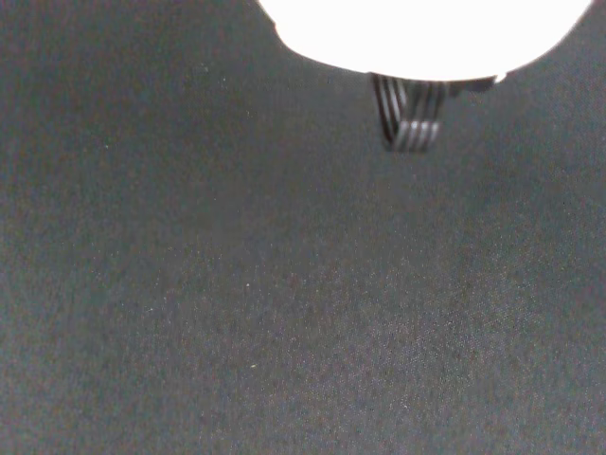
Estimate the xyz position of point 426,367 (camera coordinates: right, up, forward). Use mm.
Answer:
(45, -52, 218)

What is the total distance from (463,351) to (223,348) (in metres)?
0.09

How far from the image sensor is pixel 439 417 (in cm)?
21.8

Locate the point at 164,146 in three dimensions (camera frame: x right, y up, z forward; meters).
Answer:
(-0.054, 0.031, 0.220)

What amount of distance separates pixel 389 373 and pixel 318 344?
2.9 centimetres

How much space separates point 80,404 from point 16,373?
0.03m

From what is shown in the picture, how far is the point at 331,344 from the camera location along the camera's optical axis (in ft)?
0.72

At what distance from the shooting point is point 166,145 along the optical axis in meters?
0.22

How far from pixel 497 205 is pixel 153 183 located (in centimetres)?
12.9

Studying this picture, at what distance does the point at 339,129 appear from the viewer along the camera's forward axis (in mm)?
217

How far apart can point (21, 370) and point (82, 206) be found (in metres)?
0.07

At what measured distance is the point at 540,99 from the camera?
21.3cm

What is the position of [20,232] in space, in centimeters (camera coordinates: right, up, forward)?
(-10.9, -0.2, 22.4)

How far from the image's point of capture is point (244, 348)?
0.724ft

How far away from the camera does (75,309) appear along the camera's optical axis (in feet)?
0.73

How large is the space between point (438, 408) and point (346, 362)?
0.04m

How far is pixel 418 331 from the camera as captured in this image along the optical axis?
0.22m

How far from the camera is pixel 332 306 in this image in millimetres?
219
